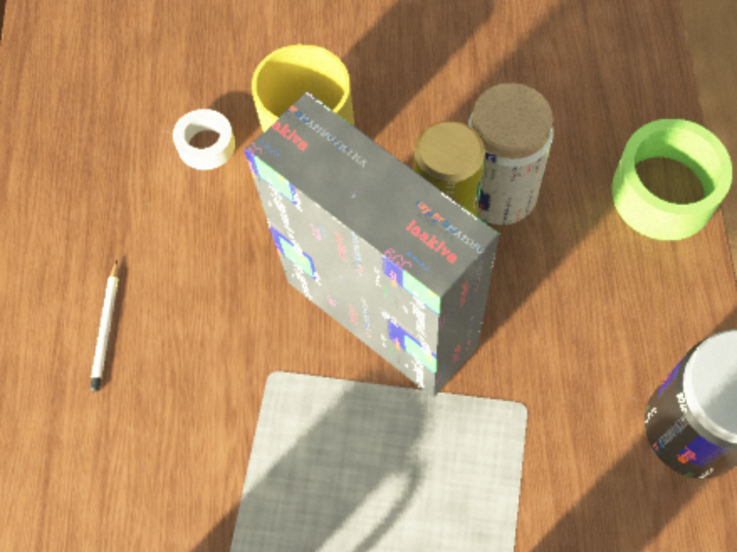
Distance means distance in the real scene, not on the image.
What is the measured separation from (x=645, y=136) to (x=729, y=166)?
3.04 inches

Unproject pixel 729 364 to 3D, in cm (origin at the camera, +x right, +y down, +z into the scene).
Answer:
(25.2, 6.2, 60.7)

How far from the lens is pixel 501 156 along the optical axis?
69.5cm

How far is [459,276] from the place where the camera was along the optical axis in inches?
21.52

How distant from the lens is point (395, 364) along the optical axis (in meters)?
0.74

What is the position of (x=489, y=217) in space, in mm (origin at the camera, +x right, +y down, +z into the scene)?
(105, -51, 782)

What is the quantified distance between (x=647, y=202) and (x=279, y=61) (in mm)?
329

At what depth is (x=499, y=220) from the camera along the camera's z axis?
783 mm

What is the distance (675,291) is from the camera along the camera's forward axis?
76.3 centimetres

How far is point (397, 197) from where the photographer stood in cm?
57.0

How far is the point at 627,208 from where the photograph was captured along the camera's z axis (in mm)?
778

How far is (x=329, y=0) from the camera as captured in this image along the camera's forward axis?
2.961 ft

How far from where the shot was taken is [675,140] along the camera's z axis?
2.588 feet

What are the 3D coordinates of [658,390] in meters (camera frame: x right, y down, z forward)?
(0.227, 0.089, 0.684)
